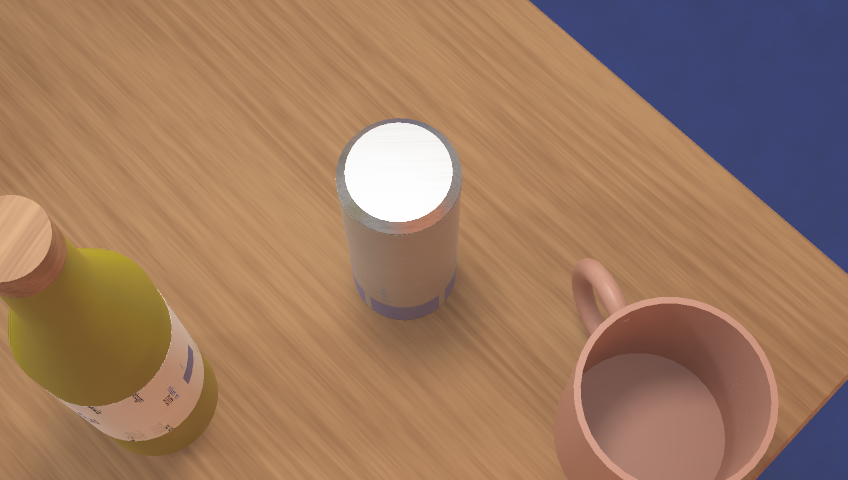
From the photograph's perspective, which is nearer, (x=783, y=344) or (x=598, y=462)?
(x=598, y=462)

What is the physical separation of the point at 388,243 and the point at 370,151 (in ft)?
0.13

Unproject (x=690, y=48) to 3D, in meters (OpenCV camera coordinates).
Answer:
(0.337, -0.242, 1.513)

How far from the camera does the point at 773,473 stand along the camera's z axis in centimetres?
132.9

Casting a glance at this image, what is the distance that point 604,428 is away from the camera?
59.2 centimetres

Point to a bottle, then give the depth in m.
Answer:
(100, 336), 0.443 m

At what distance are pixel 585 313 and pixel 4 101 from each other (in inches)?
13.30

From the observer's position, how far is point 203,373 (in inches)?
22.20

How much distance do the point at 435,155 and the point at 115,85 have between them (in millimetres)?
244

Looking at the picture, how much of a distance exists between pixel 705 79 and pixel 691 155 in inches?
35.04

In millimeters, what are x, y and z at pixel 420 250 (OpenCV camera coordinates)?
(-2, 5, 516)

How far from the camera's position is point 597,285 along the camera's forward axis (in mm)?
541

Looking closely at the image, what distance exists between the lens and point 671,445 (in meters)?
0.59

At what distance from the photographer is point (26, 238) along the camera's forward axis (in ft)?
1.26

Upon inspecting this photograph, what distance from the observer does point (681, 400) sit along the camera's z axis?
23.47 inches

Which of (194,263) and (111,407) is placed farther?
(194,263)

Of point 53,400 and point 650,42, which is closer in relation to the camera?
point 53,400

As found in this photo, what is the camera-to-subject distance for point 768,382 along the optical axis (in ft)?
1.68
